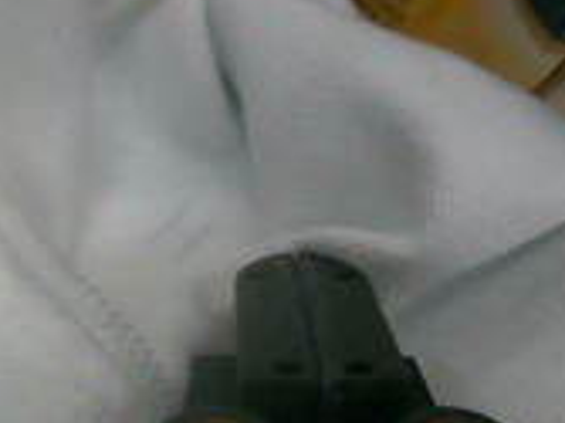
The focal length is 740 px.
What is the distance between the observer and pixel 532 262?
0.290ft

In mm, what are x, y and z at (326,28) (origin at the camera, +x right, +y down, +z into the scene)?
(5, -23, 97)

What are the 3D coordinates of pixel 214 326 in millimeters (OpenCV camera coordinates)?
(-9, 16, 98)

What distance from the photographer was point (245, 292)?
92 mm

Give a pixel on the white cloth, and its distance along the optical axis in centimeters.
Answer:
[451, 153], 8.6 centimeters

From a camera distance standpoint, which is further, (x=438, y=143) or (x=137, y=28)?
(x=137, y=28)

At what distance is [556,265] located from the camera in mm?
88

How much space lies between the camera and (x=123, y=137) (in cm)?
10.0

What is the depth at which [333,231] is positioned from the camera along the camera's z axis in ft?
0.31

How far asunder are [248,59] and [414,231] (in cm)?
3.2

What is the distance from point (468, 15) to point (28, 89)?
0.211ft

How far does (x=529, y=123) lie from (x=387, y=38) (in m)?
0.02

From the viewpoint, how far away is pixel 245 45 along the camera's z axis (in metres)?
0.10

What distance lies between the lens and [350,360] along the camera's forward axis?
0.08 metres

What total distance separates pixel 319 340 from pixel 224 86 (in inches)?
1.50

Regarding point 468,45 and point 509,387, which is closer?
point 509,387

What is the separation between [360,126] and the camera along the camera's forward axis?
9.1 centimetres
